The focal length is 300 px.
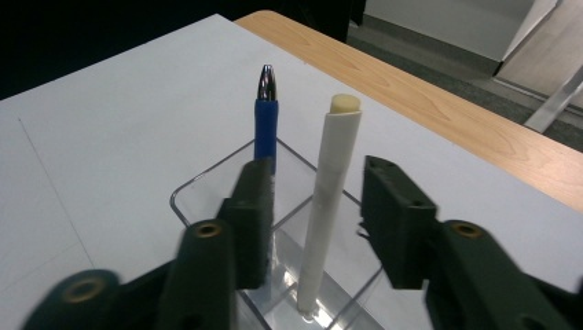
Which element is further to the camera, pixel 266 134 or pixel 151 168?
pixel 151 168

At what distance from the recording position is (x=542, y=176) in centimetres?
28.1

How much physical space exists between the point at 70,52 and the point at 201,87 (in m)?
0.45

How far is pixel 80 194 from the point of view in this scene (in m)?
0.26

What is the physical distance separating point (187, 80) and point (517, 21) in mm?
1494

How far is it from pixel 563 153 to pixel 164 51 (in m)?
0.48

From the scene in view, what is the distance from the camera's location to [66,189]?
0.868 feet

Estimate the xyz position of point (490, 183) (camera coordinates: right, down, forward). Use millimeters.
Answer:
(171, 16, 255)

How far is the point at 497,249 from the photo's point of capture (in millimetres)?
61

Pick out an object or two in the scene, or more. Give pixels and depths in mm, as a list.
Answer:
- white pen (327, 200): 128 mm
- blue pen (266, 124): 144 mm
- holder (198, 197): 143 mm

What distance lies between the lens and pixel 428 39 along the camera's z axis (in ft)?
5.10

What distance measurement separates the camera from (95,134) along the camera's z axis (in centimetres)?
30.9

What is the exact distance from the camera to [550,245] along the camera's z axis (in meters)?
0.22

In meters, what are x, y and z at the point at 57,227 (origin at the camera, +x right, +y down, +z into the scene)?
(-0.190, 0.051, 0.241)

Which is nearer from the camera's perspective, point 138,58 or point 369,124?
point 369,124

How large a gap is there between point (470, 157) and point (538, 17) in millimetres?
1765

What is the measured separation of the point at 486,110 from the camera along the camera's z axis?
1.123ft

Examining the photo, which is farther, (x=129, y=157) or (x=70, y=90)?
(x=70, y=90)
